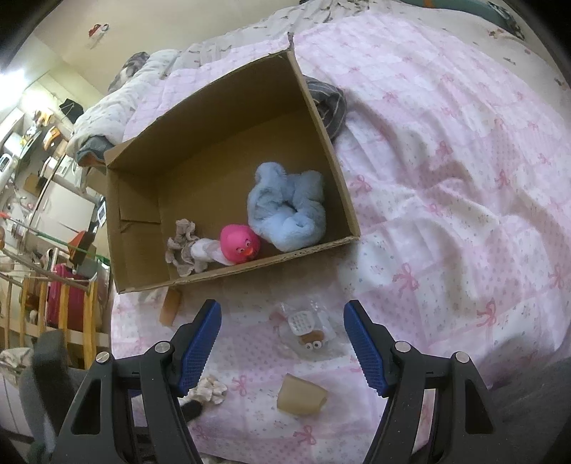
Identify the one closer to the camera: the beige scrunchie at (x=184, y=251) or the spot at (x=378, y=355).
The spot at (x=378, y=355)
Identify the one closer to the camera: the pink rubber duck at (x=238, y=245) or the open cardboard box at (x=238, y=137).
The pink rubber duck
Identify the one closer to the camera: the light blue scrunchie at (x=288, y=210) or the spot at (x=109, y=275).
The light blue scrunchie at (x=288, y=210)
